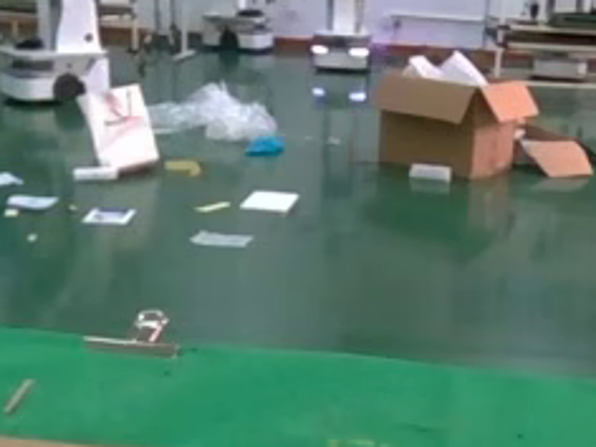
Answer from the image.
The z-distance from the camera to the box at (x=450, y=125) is 4.0 m.
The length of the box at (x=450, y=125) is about 0.6 m.
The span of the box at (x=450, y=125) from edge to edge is 0.3 m.
